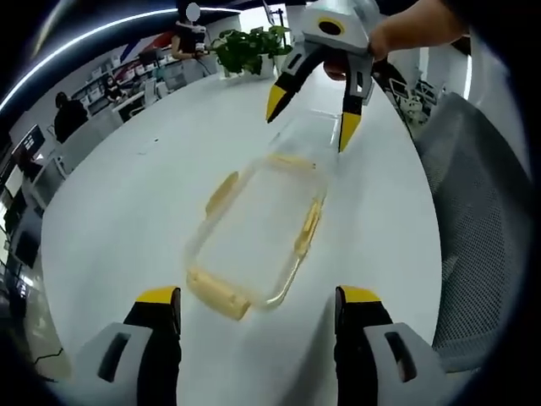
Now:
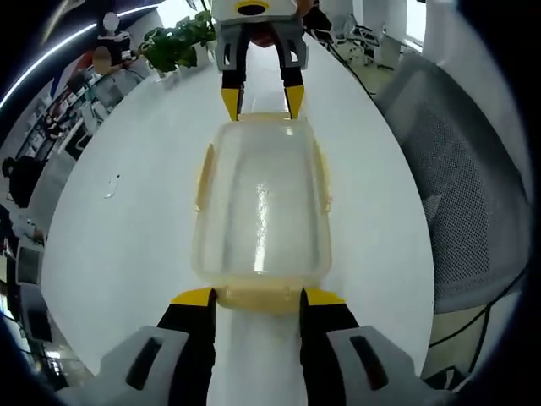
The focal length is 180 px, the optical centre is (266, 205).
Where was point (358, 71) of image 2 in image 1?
[411, 124]
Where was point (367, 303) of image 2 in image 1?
hidden
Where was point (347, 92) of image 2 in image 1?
[389, 129]
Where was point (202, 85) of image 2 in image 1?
[258, 93]
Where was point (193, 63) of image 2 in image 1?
[257, 71]
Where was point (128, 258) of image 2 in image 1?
[132, 207]
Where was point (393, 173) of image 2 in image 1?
[415, 207]
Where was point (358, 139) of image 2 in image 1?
[387, 168]
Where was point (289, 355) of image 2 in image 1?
[232, 358]
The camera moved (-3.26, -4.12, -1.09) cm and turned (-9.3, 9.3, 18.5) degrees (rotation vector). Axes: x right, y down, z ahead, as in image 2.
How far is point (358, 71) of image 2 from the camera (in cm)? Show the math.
In image 1: (411, 124)
Lens distortion: too large to triangulate
Depth by eye ≈ 187.3 cm
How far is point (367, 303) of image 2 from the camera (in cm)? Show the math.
In image 1: hidden, so can't triangulate
Depth by eye ≈ 15.5 cm
